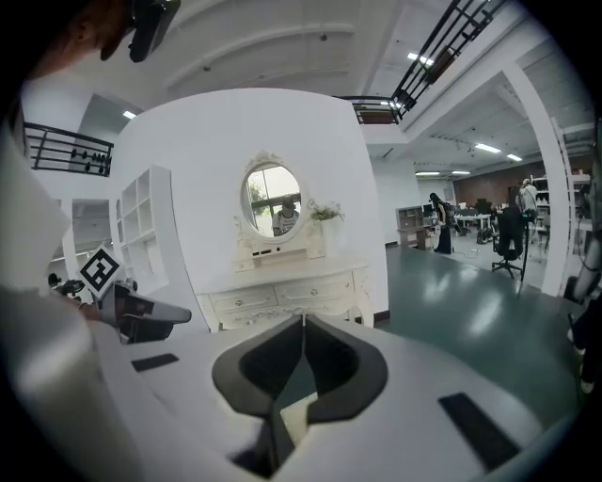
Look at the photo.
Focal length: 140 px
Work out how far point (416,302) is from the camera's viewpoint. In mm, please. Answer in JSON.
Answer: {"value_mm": 1232}
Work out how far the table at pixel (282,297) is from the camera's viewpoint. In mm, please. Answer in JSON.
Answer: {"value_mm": 695}
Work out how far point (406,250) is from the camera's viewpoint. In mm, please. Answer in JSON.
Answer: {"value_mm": 3014}
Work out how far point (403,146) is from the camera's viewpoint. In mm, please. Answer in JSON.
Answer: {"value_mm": 2281}
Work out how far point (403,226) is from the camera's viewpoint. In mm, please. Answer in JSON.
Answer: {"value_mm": 3414}
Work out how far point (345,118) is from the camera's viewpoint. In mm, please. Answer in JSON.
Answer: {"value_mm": 934}
